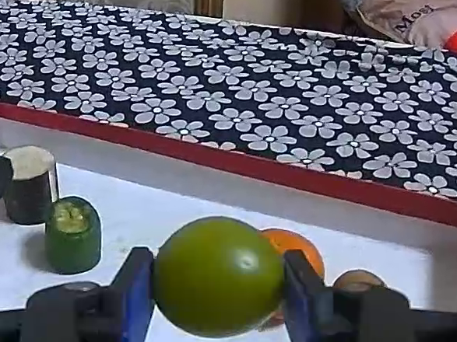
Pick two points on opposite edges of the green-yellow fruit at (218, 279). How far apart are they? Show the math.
True size: about 2.9 cm
Edges: (218, 217), (218, 336)
Size in the image = 336 - 217 = 119 px
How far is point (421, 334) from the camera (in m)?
0.085
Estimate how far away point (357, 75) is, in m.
0.530
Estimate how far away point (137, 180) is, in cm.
35.4
